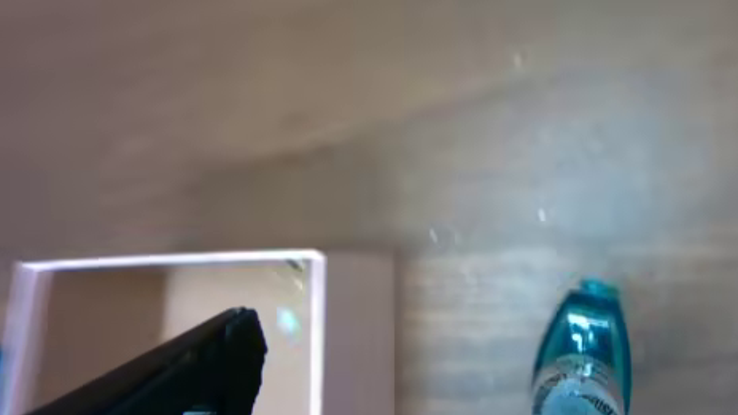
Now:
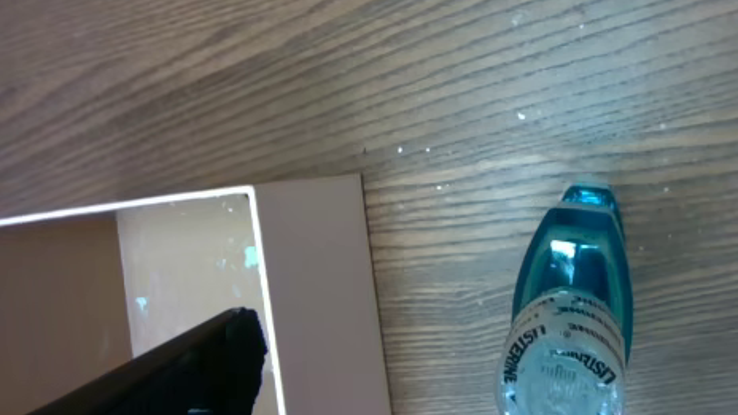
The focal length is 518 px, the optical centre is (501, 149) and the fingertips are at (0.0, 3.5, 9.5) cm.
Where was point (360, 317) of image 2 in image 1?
[382, 382]
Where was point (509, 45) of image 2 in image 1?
[538, 155]
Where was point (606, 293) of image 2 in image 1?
[611, 362]
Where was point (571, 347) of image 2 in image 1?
[585, 391]
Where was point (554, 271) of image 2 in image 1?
[570, 341]
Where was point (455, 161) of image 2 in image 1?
[482, 251]
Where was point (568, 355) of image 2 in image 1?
[582, 397]
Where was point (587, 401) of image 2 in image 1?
out of view
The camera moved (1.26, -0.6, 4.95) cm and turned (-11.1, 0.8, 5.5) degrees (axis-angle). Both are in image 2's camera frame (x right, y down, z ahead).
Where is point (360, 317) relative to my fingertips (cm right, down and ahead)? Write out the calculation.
In image 1: (382, 382)
Lens distortion: small
Corrected for the turn = (382, 382) rotated by (11.1, -0.8, -5.5) degrees = (399, 280)
Shift in x = 399 - 360 = 39 px
Pixels from centre = 399 - 501 = -102 px
Depth = (focal length · move right - pixels from centre · move ahead) / shift = (518 · 1.26 - (-102) · 4.95) / 39 = (652.68 - (-504.9)) / 39 = 1157.58 / 39 = 29.7 cm
Right of the camera = (x - centre x) · depth / focal length = (360 - 501) · 29.7 / 518 = -8.1 cm
Down from the camera = (y - centre y) · depth / focal length = (317 - 149) · 29.7 / 518 = 9.6 cm
Offset = (right, down, depth) - fingertips = (-8.1, 9.6, 29.7) - (0.0, 3.5, 9.5) = (-8.1, 6.1, 20.2) cm
Between the fingers? no
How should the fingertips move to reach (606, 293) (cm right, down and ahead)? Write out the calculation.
In image 1: (611, 362)
Lens distortion: small
Corrected for the turn = (611, 362) rotated by (11.1, -0.8, -5.5) degrees = (612, 242)
Shift in y = 242 - 293 = -51 px
Pixels from centre = 242 - 149 = 93 px
Depth = (focal length · move down - pixels from centre · move ahead) / shift = (518 · (-0.6) - 93 · 4.95) / (-51) = (-310.8 - 460.35) / (-51) = -771.15 / (-51) = 15.1 cm
Right of the camera = (x - centre x) · depth / focal length = (606 - 501) · 15.1 / 518 = 3.1 cm
Down from the camera = (y - centre y) · depth / focal length = (293 - 149) · 15.1 / 518 = 4.2 cm
Offset = (right, down, depth) - fingertips = (3.1, 4.2, 15.1) - (0.0, 3.5, 9.5) = (3.1, 0.7, 5.6) cm
Between the fingers? no
